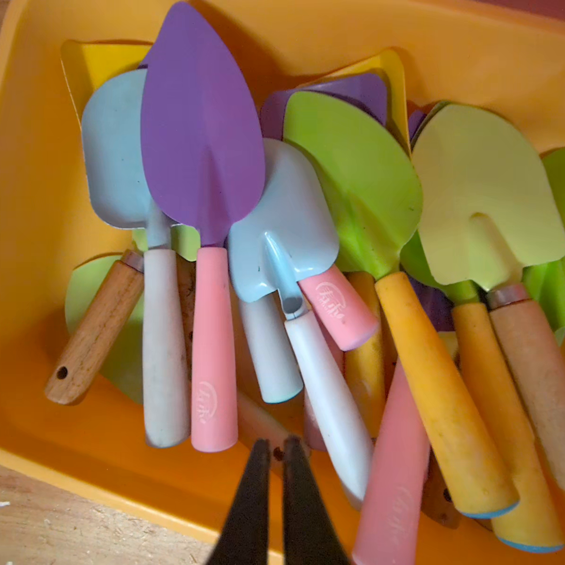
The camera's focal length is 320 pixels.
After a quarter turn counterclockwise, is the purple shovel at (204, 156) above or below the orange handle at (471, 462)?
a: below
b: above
a
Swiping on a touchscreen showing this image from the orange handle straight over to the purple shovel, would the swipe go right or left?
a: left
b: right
a
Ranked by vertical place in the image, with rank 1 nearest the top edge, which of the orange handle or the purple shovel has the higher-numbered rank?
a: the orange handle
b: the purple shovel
a
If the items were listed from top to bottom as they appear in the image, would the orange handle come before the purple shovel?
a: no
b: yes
a
